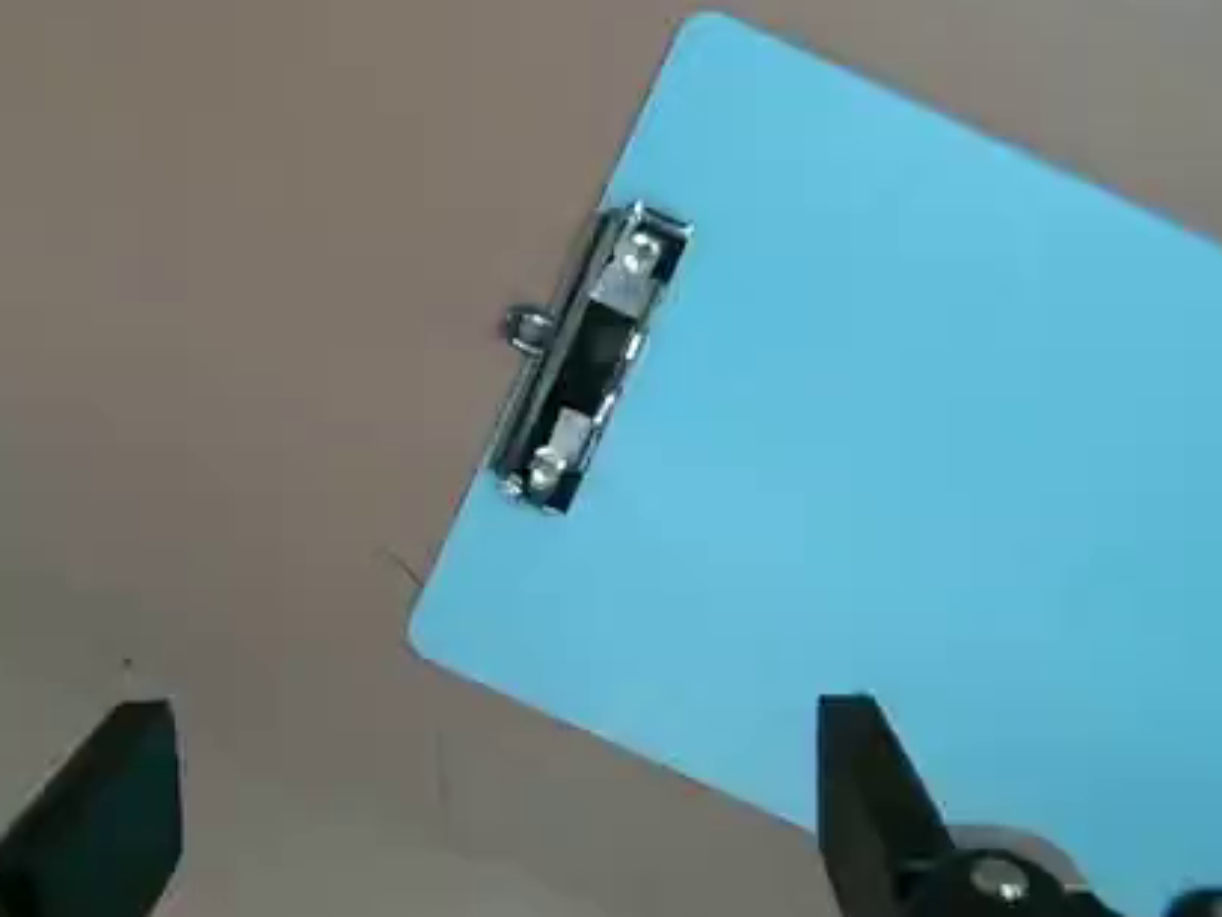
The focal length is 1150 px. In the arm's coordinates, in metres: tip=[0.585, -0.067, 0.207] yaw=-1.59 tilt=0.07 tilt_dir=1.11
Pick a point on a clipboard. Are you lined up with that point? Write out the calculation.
Clipboard: at (1012, 452)
Going straight down, the gripper lands at: (586, 432)
Gap right in the picture ≈ 0.128 m
Gap up in the picture ≈ -0.008 m
Picture right, in the arm's axes = (cos(yaw), sin(yaw)) = (cos(-1.59), sin(-1.59)) = (-0.019, -1.000)
Picture up, in the arm's axes = (-sin(yaw), cos(yaw)) = (1.000, -0.019)
Move = gap right · picture right + gap up · picture up = 0.128 · (-0.019, -1.000) + (-0.008) · (1.000, -0.019) = (-0.010, -0.128) m
New position = tip + move = (0.585, -0.067) + (-0.010, -0.128) = (0.575, -0.195) m
Distance to move = √((-0.010)² + (-0.128)²) = 0.128 m
Lined up (within 0.02 m)? 0.128 ≥ 0.02, so no
